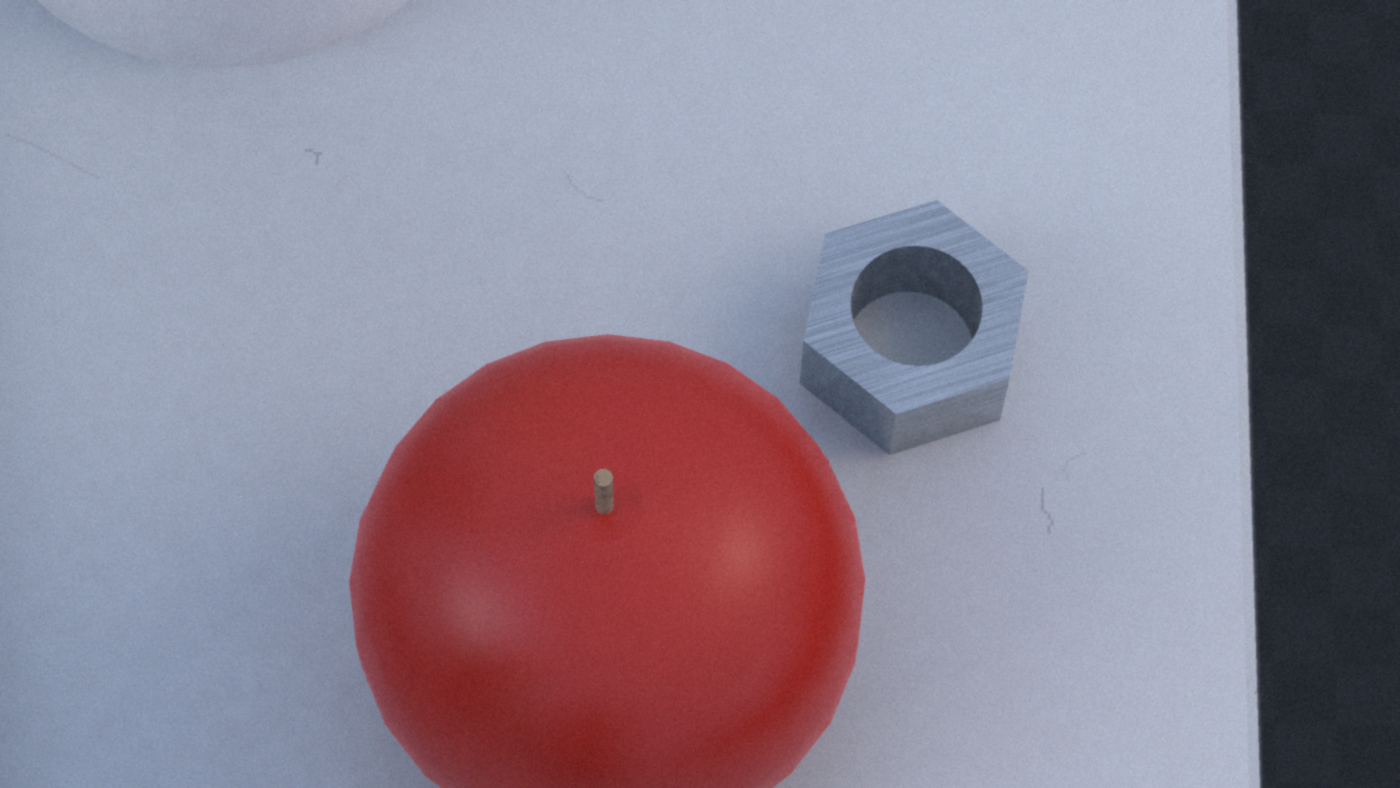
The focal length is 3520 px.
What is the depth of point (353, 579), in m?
0.498
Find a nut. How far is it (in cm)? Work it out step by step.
Location: (936, 270)
Edge pixels: (887, 453), (938, 201)
Size in pixels = sqrt((938 - 887)**2 + (453 - 201)**2) = 257 px
Actual size ~ 4.0 cm
Distance from the camera = focal length * actual size / size in pixels = 3520 * 4.0 / 257 = 54.8 cm
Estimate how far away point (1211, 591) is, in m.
0.543
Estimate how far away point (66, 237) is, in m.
0.564
